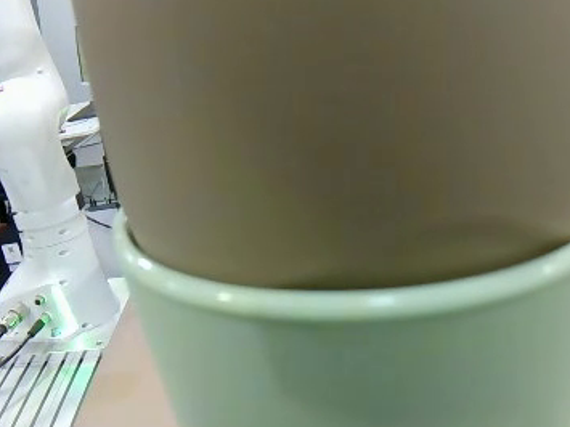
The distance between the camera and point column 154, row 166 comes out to 65 millimeters.
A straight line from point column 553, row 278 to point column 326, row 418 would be 31 millimeters long.
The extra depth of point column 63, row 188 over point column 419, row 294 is 751 millimeters.
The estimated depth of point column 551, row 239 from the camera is 62 millimeters.
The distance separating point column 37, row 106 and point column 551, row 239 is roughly 790 millimeters.
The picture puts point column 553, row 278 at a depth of 61 millimeters.
